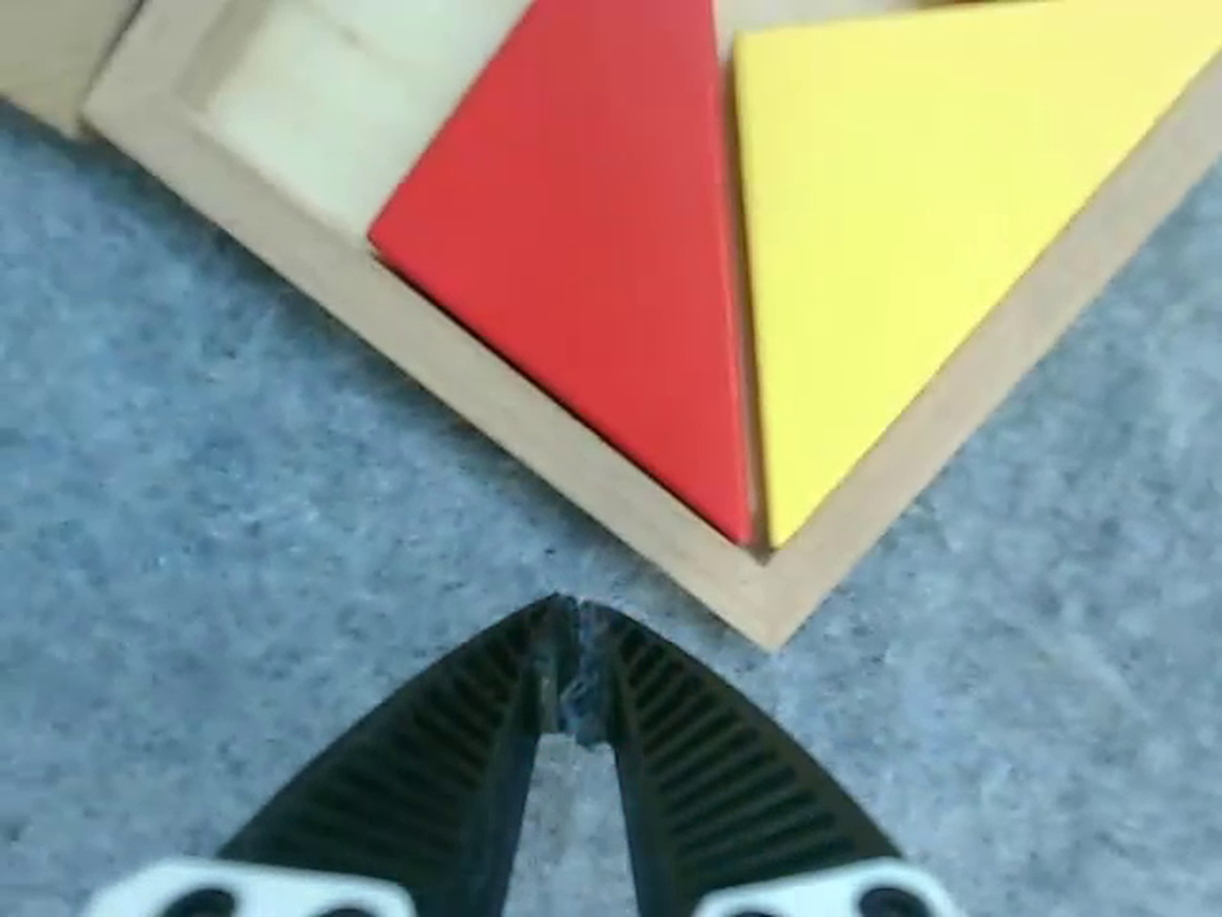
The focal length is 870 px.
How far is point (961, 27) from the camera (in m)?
0.133
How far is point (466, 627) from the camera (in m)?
0.149
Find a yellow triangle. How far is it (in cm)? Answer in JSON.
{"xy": [923, 148], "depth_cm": 13.5}
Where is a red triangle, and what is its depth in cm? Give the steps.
Pixel: (562, 214)
Opposite edges: (418, 286), (730, 265)
Apparent span = √((730 - 418)² + (286 - 265)²) = 313 px
True span ≈ 5.0 cm
Depth = focal length × true span / apparent span = 870 × 5.0 / 313 = 13.9 cm
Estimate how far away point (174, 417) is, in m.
0.144
